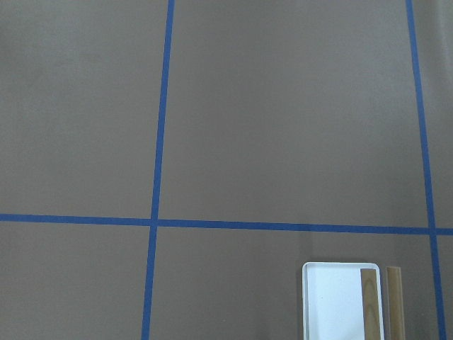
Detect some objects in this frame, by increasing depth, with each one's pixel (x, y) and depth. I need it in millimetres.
1. brown wooden strip: [369, 290], 325 mm
2. brown wooden strip: [397, 328], 347 mm
3. white tray: [333, 306], 448 mm

